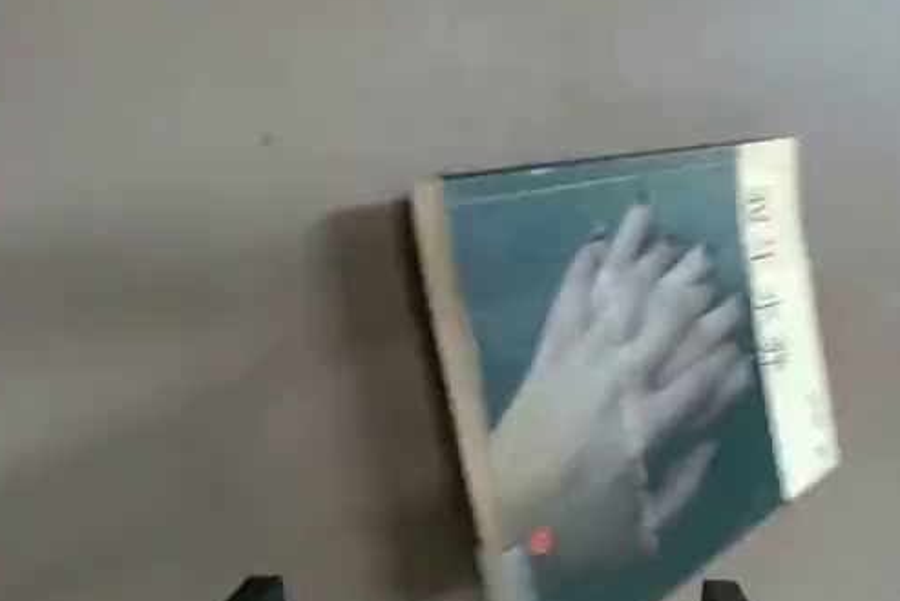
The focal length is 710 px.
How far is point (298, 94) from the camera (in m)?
0.202
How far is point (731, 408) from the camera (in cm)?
30.1
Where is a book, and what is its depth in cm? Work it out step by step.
Position in the image: (623, 300)
Endpoints: (601, 160), (661, 598)
Apparent span = √((661 - 601)² + (598 - 160)²) = 442 px
True span ≈ 16.2 cm
Distance from the camera = focal length · true span / apparent span = 710 · 16.2 / 442 = 26.0 cm
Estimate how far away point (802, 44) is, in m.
0.359
